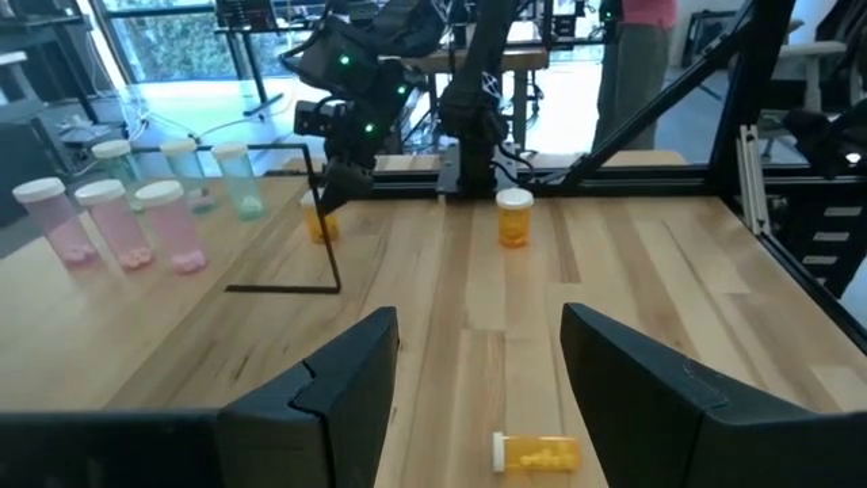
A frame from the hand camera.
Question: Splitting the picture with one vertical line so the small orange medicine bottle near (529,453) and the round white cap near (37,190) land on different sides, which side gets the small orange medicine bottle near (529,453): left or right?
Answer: right

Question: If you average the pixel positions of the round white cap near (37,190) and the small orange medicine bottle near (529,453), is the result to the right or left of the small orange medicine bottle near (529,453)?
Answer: left

